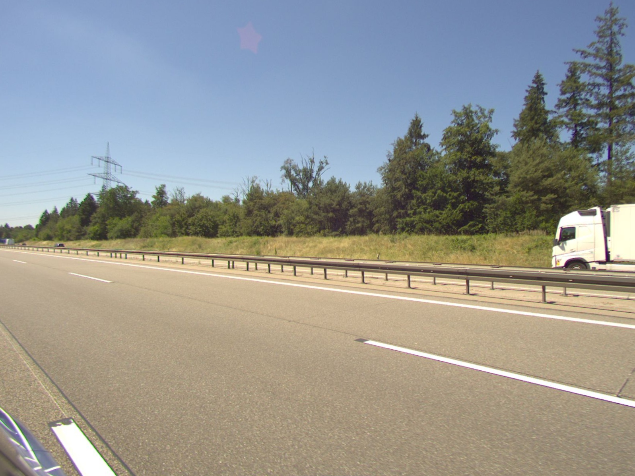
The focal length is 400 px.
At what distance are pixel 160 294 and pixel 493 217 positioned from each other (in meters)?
47.4

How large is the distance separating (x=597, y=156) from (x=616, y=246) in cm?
5260

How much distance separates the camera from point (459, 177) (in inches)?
1998

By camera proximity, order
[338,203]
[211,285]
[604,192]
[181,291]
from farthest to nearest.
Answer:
[338,203]
[604,192]
[211,285]
[181,291]

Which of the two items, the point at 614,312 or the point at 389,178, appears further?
the point at 389,178

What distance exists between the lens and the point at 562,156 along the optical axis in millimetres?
47031

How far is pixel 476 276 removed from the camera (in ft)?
33.9

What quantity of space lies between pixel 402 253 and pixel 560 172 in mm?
25784

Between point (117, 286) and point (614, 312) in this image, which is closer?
point (614, 312)

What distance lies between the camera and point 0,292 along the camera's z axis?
12218 mm

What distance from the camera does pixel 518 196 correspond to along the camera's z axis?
47.1m

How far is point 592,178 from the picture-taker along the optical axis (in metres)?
44.7

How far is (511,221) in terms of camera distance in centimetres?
4619

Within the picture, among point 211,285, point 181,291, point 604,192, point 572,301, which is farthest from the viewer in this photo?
point 604,192

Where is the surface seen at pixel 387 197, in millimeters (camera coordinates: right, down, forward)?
(9895, -5531, 55597)

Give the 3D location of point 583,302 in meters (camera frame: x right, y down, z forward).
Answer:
(6.42, 1.52, 9.30)

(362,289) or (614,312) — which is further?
(362,289)

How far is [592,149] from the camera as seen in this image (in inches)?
2013

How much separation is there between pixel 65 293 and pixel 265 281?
614 cm

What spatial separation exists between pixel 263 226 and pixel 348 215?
58.6 feet

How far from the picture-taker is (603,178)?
4485cm

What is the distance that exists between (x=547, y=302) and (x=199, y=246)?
2646 inches

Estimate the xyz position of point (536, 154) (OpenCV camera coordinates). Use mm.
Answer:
(27370, -10101, 48211)
